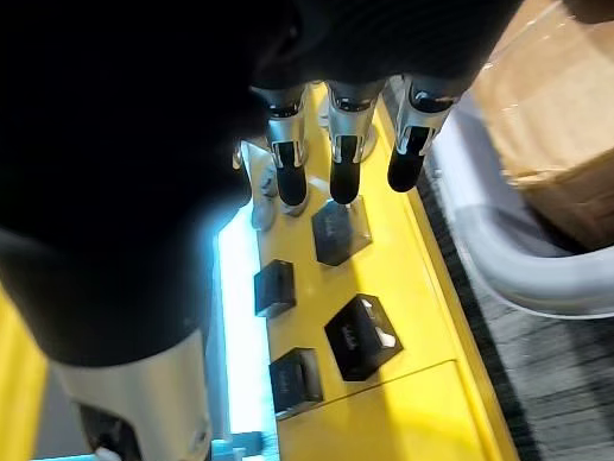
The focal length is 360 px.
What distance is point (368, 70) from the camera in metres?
0.079

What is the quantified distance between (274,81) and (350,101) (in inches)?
2.16

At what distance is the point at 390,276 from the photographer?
1.717 ft

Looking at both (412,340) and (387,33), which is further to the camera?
(412,340)

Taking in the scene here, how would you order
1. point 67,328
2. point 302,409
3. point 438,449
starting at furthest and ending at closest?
point 302,409, point 438,449, point 67,328

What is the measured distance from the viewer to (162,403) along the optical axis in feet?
0.247

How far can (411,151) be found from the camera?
5.84 inches

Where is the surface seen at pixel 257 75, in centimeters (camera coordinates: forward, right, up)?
(6.6, -0.9, 2.7)

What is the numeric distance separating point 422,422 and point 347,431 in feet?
0.391

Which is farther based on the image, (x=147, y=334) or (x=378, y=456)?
(x=378, y=456)

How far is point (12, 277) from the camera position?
5.9 cm

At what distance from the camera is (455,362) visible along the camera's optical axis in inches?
16.74

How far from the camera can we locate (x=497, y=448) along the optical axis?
385 millimetres

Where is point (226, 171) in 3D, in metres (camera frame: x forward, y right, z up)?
(0.065, -0.014, 0.010)

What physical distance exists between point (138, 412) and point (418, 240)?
48.2 cm

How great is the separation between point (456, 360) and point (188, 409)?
0.421 meters

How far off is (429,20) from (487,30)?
1.3 centimetres

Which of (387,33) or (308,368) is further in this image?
(308,368)

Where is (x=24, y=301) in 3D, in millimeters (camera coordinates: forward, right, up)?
(62, -48, -12)

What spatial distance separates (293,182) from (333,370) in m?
0.460

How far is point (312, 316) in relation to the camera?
61.8 centimetres

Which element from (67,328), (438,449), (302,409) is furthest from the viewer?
(302,409)

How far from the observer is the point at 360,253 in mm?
578
